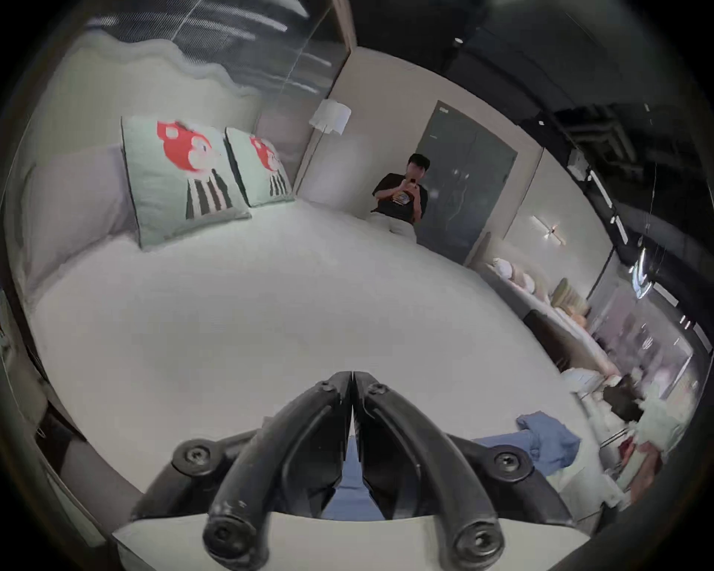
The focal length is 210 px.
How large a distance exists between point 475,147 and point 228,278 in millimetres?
3372

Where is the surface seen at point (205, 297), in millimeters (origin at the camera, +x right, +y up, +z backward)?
(-257, -20, -298)

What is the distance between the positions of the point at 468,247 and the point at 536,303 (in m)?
1.377

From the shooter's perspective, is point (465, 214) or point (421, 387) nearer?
point (421, 387)

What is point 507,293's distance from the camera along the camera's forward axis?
2.136 metres

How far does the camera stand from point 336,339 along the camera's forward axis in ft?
1.155

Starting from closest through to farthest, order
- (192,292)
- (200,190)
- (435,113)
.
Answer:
(192,292) < (200,190) < (435,113)

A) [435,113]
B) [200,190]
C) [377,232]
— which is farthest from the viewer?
[435,113]

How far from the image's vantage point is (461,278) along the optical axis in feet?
3.644

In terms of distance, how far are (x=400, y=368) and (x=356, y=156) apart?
9.288 feet

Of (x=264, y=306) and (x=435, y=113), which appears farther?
(x=435, y=113)

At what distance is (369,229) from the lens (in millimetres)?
1206

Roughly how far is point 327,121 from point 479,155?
7.129 feet

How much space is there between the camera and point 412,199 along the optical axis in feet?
5.796

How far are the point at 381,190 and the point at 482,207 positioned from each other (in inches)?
75.02

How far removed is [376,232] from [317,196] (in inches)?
74.43

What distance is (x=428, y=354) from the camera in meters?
0.413

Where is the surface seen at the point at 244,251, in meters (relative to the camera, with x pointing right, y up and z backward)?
(-0.278, 0.083, -0.469)

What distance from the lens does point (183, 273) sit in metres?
0.312

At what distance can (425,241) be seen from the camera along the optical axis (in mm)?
3032

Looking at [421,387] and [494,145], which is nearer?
[421,387]

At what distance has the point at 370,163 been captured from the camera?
2.522 metres

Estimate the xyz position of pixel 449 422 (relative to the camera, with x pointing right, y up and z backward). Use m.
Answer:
(0.149, -0.221, -0.275)
